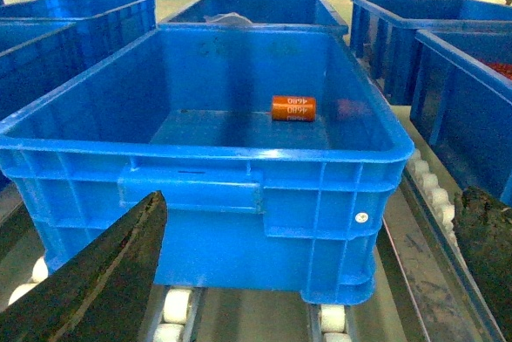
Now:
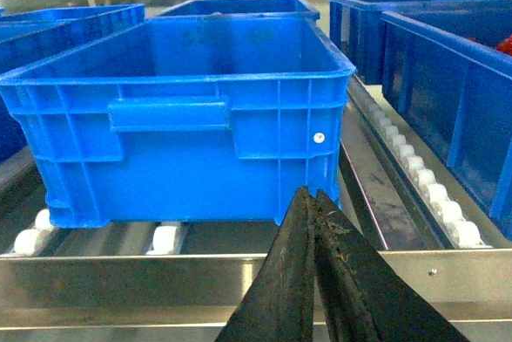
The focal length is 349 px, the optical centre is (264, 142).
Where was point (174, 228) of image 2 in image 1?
[187, 293]
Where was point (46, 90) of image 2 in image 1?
[46, 153]
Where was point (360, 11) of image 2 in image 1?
[391, 25]
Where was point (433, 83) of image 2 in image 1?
[476, 125]
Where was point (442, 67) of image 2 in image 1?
[492, 113]
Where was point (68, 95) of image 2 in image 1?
[71, 160]
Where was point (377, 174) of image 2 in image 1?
[414, 236]
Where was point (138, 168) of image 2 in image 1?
hidden
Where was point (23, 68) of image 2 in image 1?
[20, 113]
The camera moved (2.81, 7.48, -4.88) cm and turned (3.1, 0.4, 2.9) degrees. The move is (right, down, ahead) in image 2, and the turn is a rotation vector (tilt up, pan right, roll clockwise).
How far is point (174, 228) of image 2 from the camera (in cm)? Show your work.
In image 1: (187, 293)
Lens distortion: small
Without the rotation = (187, 293) rotated by (-3.1, -0.4, -2.9) degrees = (191, 320)
Parallax in y = 320 - 228 = 92 px
Pixels from centre = 320 - 142 = 178 px
Depth = (focal length * move down - pixels from centre * move ahead) / parallax = (349 * 7.48 - 178 * (-4.88)) / 92 = (2610.52 - (-868.64)) / 92 = 3479.16 / 92 = 37.8 cm
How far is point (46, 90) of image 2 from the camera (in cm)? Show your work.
In image 1: (46, 153)
Lens distortion: small
Without the rotation = (46, 153) rotated by (-3.1, -0.4, -2.9) degrees = (43, 183)
Parallax in y = 183 - 90 = 93 px
Pixels from centre = 183 - 142 = 41 px
Depth = (focal length * move down - pixels from centre * move ahead) / parallax = (349 * 7.48 - 41 * (-4.88)) / 93 = (2610.52 - (-200.08)) / 93 = 2810.6 / 93 = 30.2 cm
